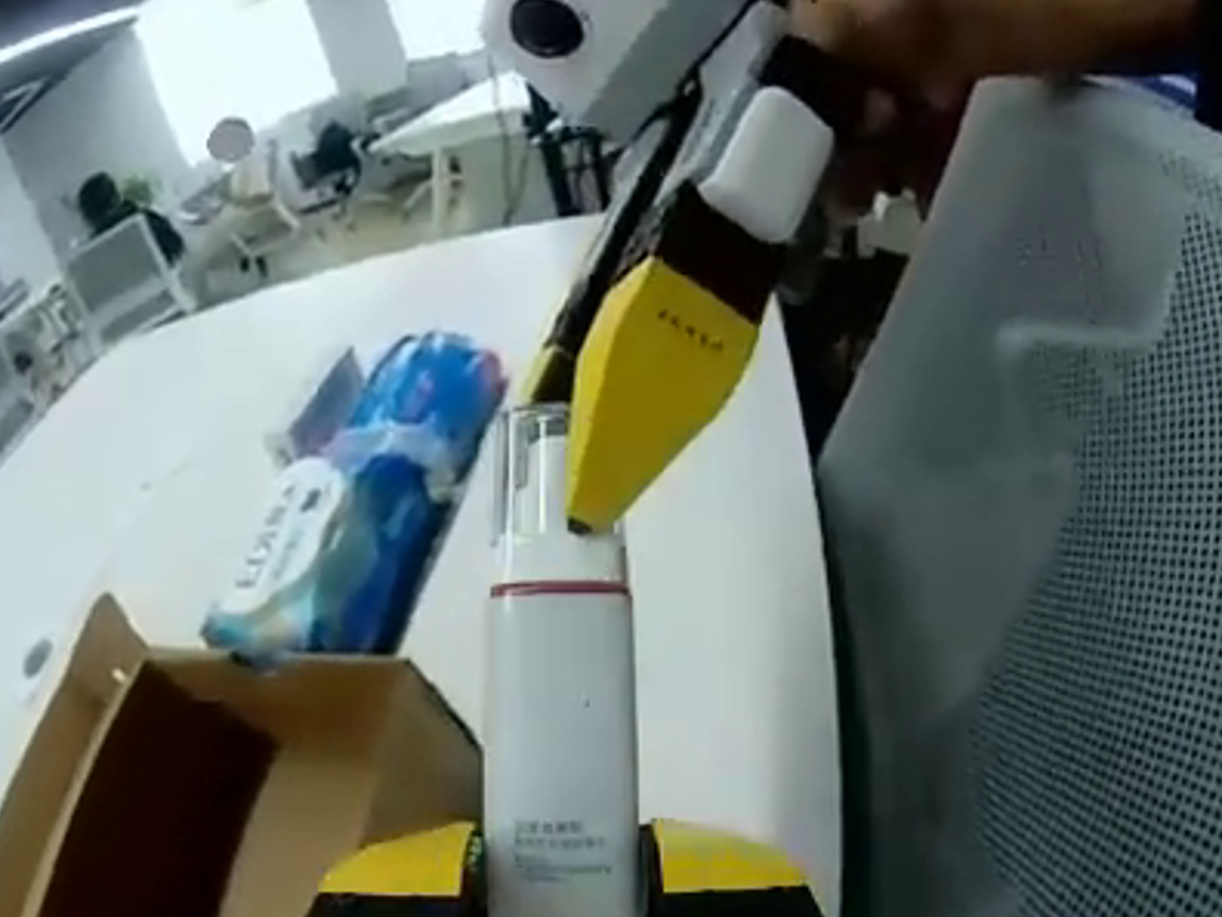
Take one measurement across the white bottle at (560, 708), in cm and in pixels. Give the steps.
Actual size ≈ 2.6 cm
Opposite edges: (489, 708), (634, 708)
Size in the image = 634 - 489 = 145 px
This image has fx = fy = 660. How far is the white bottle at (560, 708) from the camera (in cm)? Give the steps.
Distance = focal length * actual size / size in the image = 660 * 2.6 / 145 = 11.8 cm
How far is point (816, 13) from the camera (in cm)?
12.3
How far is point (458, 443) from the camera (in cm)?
44.2
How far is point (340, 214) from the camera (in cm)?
411.6
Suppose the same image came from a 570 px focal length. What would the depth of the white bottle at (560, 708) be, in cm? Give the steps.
Distance = focal length * actual size / size in the image = 570 * 2.6 / 145 = 10.2 cm
